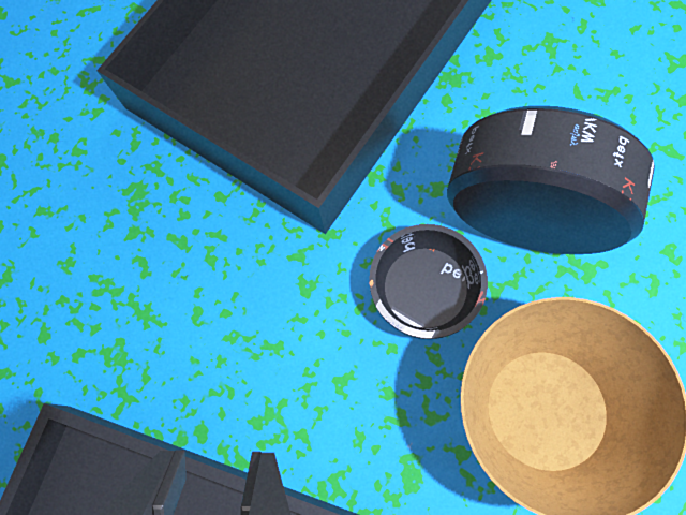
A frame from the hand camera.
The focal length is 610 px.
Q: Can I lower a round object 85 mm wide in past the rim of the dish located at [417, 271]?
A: No.
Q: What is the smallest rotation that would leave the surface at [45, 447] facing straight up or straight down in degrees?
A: 90 deg.
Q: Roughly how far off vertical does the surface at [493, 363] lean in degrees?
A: 26 deg.
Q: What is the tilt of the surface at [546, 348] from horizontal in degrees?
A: 61 deg.
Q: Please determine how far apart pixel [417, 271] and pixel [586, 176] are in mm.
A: 103 mm.
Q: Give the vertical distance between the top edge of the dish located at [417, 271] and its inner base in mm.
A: 16 mm.
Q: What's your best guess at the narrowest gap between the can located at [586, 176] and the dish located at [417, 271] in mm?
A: 6 mm.
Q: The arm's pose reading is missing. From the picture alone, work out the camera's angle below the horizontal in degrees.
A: 73 deg.
